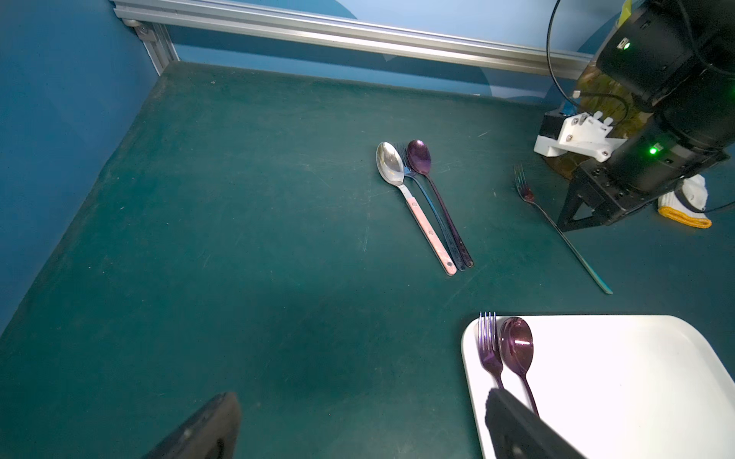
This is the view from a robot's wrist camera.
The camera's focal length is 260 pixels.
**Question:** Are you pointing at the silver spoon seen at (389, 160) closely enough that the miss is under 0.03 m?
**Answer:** nope

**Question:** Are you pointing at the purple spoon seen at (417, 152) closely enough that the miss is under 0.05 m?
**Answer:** nope

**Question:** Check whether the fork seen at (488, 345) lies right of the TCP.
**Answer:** yep

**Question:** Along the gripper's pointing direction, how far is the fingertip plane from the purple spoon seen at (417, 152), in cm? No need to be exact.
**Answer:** 34 cm

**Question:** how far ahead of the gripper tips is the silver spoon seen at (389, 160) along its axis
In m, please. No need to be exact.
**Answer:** 0.32 m

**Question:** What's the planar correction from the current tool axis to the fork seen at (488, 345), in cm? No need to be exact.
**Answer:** right: 13 cm, then down: 12 cm

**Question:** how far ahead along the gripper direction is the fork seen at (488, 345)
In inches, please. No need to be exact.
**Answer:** 5 in

